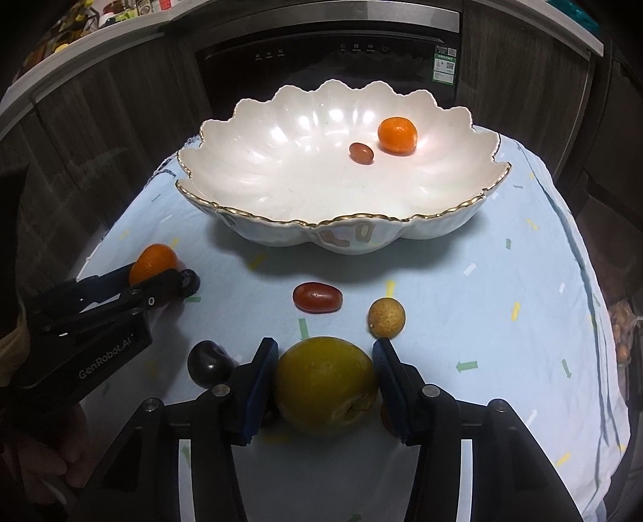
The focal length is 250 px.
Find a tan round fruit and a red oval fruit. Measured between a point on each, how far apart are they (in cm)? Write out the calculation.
Tan round fruit: pixel (386, 317), depth ≈ 12.9 cm
Red oval fruit: pixel (318, 296), depth ≈ 14.6 cm
Difference in the image plane ≈ 3.8 cm
Depth difference = 14.6 − 12.9 = 1.7 cm
Distance = √(difference in the image plane² + depth difference²) = √(3.8² + 1.7²) = 4.2 cm
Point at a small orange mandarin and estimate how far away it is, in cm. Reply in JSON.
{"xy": [397, 135], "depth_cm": 21.7}
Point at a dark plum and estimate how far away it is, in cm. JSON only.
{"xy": [210, 363], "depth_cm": 11.7}
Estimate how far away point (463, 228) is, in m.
0.180
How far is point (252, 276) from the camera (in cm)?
17.2
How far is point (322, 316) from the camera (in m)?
0.151
